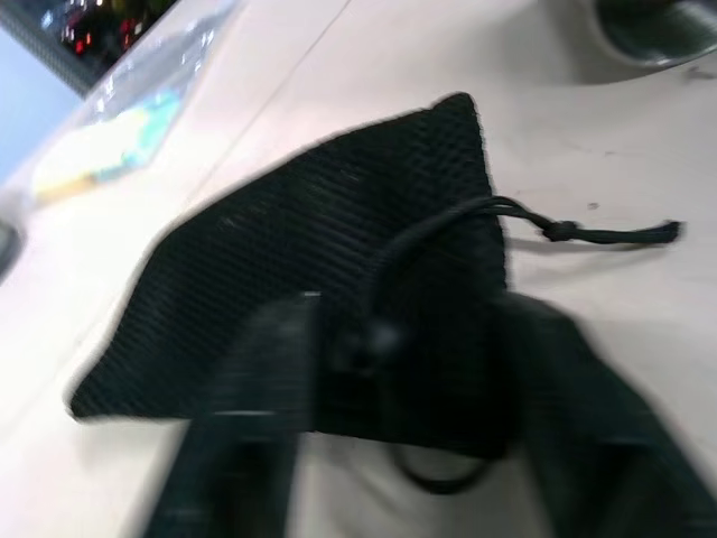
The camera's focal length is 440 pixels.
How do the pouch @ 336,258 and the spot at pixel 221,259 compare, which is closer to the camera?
The pouch @ 336,258
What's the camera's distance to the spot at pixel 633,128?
About 12.0 centimeters
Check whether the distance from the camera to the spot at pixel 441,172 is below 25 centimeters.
Yes
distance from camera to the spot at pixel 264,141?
About 21.5 centimeters
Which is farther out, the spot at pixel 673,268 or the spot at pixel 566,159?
The spot at pixel 566,159
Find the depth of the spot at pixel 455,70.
About 17.3 centimeters
